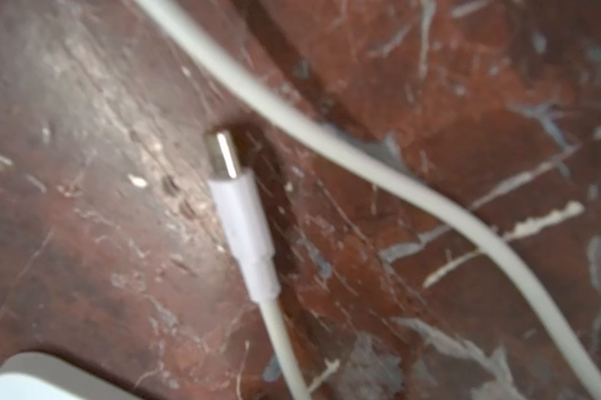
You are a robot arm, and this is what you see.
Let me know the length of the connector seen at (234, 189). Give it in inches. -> 1.3 in.
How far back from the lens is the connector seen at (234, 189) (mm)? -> 66 mm.
